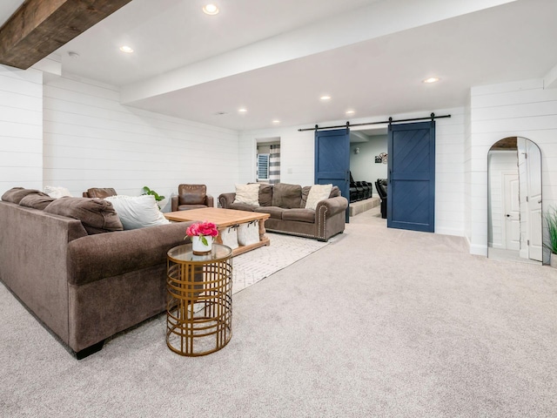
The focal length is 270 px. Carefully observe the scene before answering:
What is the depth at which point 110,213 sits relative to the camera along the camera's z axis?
1.75 metres

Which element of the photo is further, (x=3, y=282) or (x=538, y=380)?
(x=3, y=282)

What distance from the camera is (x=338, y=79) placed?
3.73 metres

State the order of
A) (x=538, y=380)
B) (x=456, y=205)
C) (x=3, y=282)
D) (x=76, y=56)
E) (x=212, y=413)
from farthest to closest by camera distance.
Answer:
(x=456, y=205) > (x=76, y=56) > (x=3, y=282) > (x=538, y=380) > (x=212, y=413)

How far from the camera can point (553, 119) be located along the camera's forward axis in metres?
3.47

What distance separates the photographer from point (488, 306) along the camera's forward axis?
7.39 ft

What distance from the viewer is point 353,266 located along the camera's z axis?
327 centimetres

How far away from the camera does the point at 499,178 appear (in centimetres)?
377

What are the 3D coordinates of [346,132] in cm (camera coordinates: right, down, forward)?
(158, -176, 634)

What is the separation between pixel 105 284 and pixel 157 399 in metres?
0.72

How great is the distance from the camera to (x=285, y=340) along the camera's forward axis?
1751 mm

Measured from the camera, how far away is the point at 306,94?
4434 millimetres

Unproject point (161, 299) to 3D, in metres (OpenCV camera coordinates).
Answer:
(-0.83, 0.64, 1.93)

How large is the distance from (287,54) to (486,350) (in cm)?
312

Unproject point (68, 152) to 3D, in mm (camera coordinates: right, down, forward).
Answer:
(-3346, -894, 4363)

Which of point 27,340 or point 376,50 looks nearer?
point 27,340

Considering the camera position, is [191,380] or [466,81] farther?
[466,81]

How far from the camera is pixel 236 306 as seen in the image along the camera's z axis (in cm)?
222

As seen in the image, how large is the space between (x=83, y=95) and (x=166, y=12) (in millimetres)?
2795

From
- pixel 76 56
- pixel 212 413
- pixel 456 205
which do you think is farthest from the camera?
pixel 456 205

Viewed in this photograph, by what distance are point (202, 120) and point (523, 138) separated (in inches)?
234

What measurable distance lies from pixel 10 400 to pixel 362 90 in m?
4.70

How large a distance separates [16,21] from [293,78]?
296 centimetres
